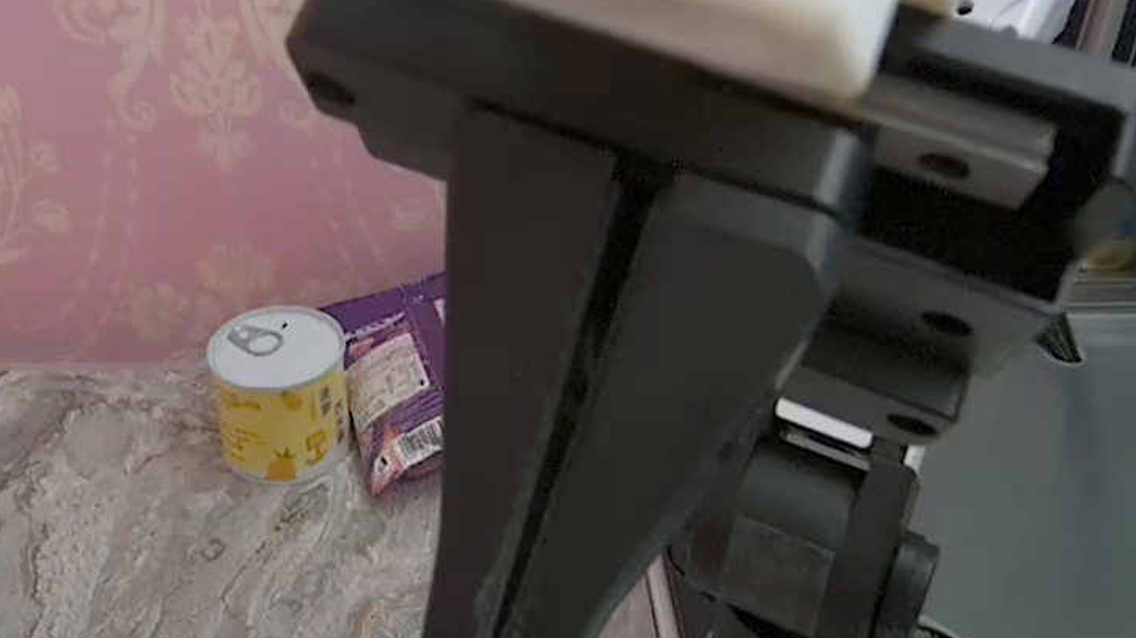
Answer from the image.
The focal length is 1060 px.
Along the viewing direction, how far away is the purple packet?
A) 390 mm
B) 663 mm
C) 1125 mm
B)
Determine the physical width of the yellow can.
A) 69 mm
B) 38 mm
A)
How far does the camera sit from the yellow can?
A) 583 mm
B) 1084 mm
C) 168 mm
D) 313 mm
A)
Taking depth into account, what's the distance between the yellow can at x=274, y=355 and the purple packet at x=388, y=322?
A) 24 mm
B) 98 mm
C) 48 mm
B)
